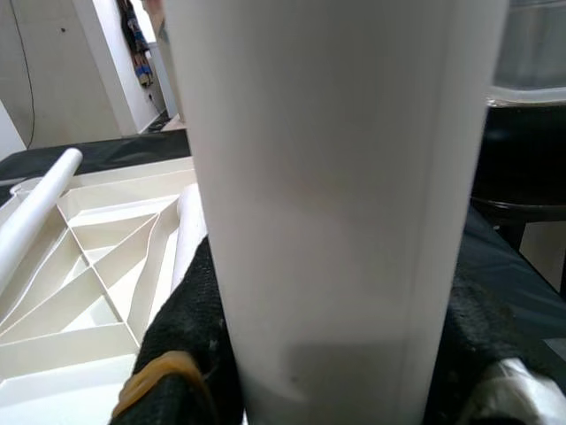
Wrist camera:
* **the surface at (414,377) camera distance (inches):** 2.2
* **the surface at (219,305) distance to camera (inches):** 2.4
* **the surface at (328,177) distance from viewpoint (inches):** 1.9
